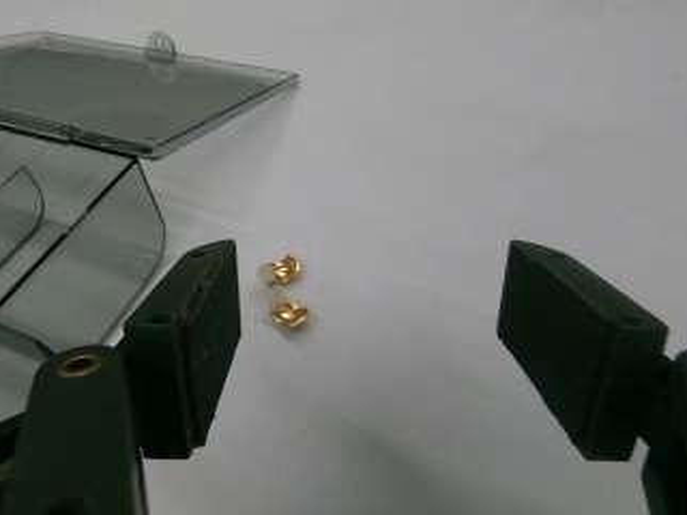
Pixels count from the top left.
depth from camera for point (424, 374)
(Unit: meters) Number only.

0.151

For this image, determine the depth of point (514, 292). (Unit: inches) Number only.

3.6

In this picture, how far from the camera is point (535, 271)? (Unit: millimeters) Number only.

85

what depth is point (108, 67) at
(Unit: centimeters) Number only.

25.6

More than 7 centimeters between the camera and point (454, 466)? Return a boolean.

True

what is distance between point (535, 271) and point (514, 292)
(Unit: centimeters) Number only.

0.8

